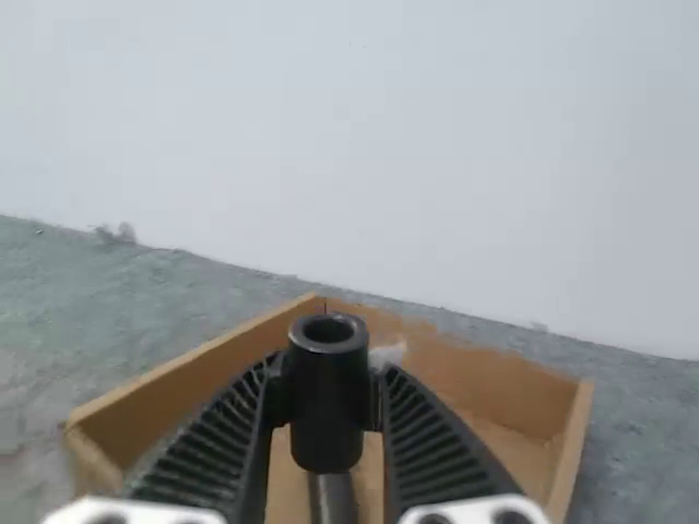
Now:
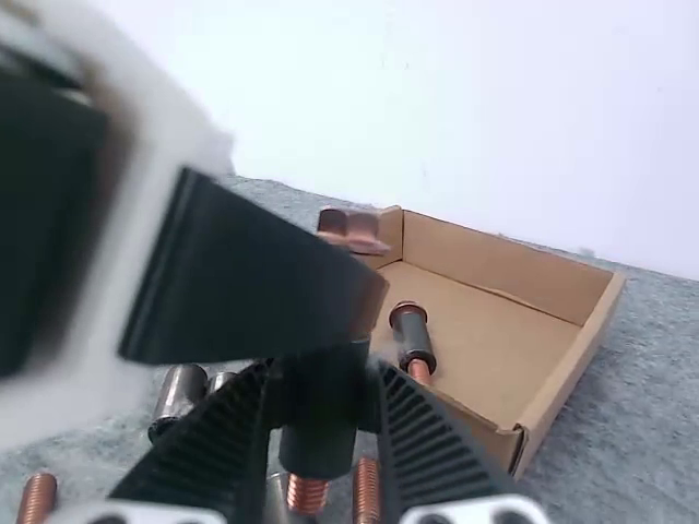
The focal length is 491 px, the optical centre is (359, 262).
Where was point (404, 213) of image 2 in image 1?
[326, 301]
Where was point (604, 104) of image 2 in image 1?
[545, 165]
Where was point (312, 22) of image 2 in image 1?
[216, 74]
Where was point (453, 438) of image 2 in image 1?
on the gripper
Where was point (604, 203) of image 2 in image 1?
[553, 272]
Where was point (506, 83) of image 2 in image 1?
[437, 142]
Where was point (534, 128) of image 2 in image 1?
[471, 191]
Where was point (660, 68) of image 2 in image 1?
[604, 125]
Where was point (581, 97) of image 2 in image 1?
[520, 158]
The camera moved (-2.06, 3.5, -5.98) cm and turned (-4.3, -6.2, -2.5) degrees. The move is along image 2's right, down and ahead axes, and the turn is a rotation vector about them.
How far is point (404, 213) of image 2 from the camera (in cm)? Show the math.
In image 1: (326, 301)
Lens distortion: small
Without the rotation = (326, 301) rotated by (4.3, 6.2, 2.5) degrees = (378, 264)
Disparity in y = 264 - 213 = 51 px
Pixels from centre = 264 - 262 = 2 px
Depth = (focal length × move down - pixels from centre × move ahead) / disparity = (491 × 3.5 - 2 × (-5.98)) / 51 = (1718.5 - (-11.96)) / 51 = 1730.46 / 51 = 33.9 cm
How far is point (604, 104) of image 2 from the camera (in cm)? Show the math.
In image 1: (545, 165)
Lens distortion: small
Without the rotation = (545, 165) rotated by (4.3, 6.2, 2.5) degrees = (618, 130)
Disparity in y = 130 - 104 = 26 px
Pixels from centre = 130 - 262 = -132 px
Depth = (focal length × move down - pixels from centre × move ahead) / disparity = (491 × 3.5 - (-132) × (-5.98)) / 26 = (1718.5 - 789.36) / 26 = 929.14 / 26 = 35.7 cm
